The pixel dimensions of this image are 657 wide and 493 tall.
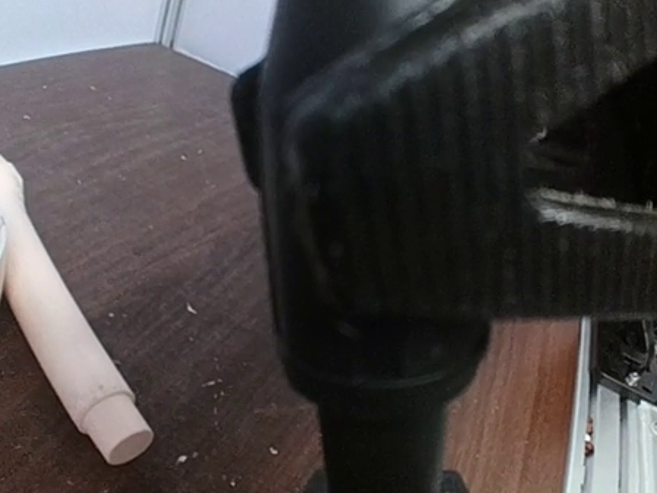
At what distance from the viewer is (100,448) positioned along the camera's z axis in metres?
0.18

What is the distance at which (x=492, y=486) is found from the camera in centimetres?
23.8

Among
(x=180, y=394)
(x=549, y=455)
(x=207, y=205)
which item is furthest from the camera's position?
(x=207, y=205)

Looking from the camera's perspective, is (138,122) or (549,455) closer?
(549,455)

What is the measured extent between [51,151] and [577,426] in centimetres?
46.8

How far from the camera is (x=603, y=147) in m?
0.07

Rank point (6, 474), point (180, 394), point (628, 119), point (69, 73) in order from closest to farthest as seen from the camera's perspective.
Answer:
point (628, 119) → point (6, 474) → point (180, 394) → point (69, 73)

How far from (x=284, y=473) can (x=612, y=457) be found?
0.22 metres

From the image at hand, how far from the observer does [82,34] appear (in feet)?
2.02

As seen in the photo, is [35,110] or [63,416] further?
[35,110]

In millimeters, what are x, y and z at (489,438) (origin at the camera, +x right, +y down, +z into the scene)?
(94, 115, 268)

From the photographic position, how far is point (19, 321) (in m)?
0.22

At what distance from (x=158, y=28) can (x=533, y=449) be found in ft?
2.62

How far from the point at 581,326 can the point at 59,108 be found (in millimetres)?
551

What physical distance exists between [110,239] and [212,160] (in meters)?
0.16

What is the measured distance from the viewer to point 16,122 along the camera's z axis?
1.324 feet

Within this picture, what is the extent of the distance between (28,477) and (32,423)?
0.03 m

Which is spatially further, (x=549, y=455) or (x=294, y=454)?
(x=549, y=455)

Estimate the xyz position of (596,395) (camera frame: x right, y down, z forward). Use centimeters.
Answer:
(20.2, 11.6, 32.6)

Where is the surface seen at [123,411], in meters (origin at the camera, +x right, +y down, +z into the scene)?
(-0.088, 0.070, 0.191)

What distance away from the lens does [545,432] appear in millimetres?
281

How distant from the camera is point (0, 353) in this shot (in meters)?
0.22

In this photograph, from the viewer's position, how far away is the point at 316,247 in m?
0.04
